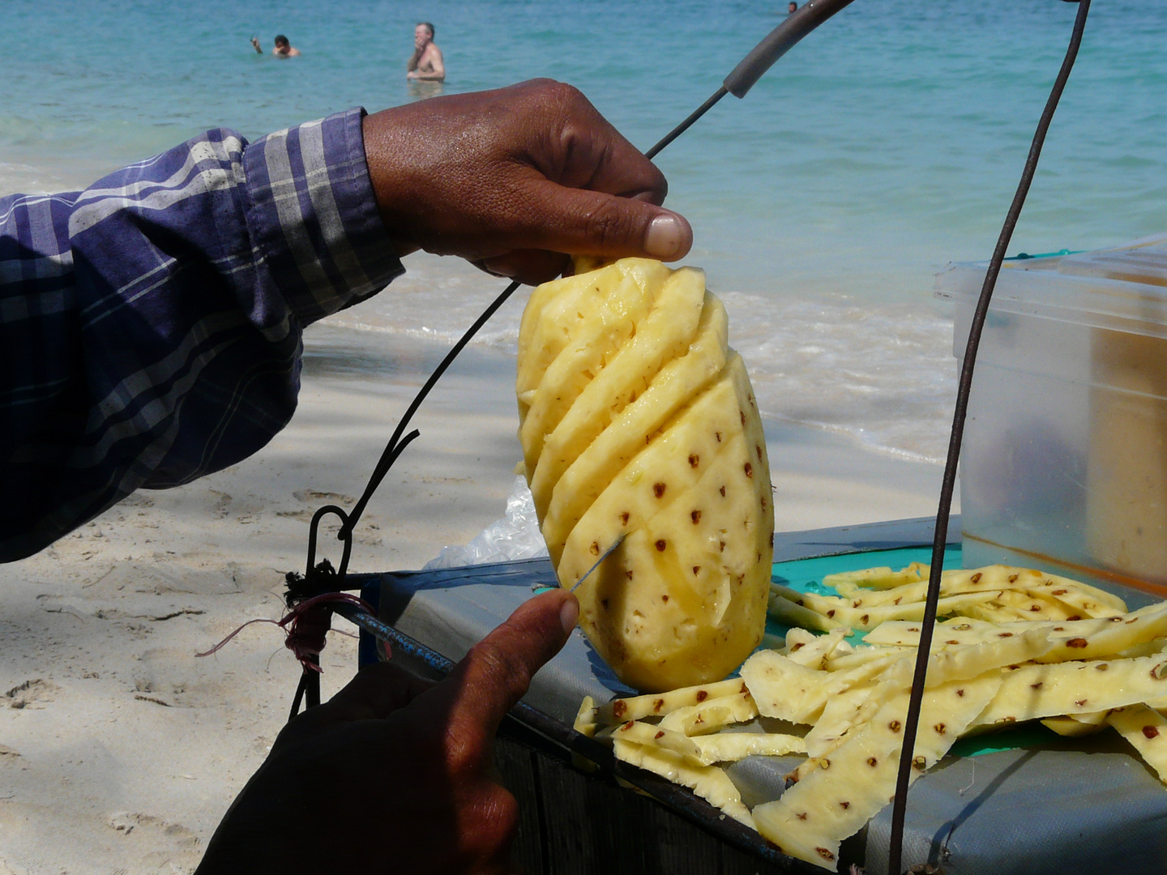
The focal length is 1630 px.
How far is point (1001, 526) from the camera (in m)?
0.717
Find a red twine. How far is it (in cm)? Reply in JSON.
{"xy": [305, 628], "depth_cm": 68.2}
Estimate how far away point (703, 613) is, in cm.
59.1
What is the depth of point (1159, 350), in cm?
63.6
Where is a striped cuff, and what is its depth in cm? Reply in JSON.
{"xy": [318, 215], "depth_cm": 63.5}
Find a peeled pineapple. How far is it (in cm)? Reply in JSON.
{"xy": [647, 469], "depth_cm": 58.3}
